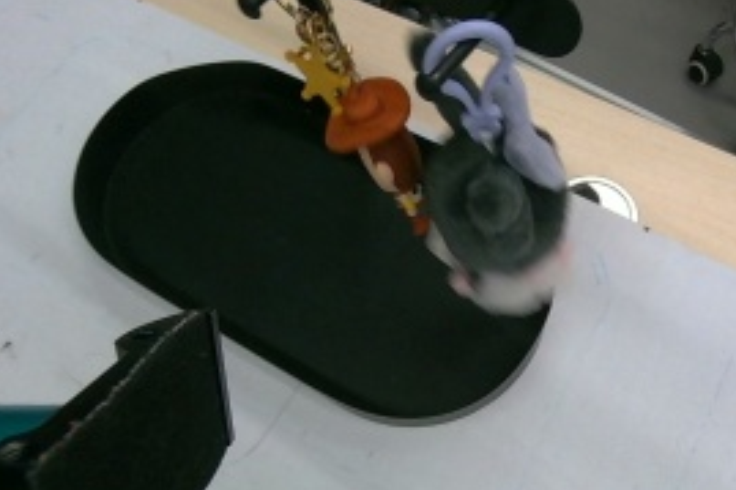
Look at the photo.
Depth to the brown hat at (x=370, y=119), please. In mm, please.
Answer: 255 mm
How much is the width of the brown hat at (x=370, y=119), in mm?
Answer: 26 mm
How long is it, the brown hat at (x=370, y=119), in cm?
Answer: 3.8 cm
